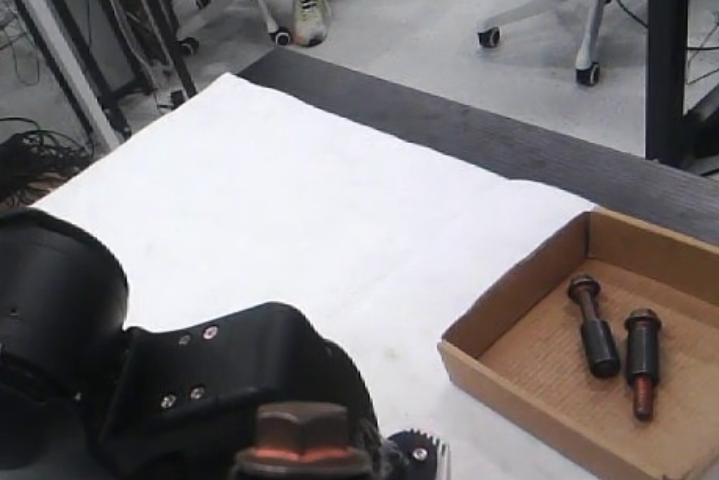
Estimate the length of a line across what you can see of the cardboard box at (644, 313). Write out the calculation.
Actual span: about 15.8 cm
Edges: (556, 451), (693, 239)
Span in the image = sqrt((693 - 556)^2 + (451 - 239)^2) = 252 px
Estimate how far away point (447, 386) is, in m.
0.501
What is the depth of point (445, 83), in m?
2.039
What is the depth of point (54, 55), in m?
1.893
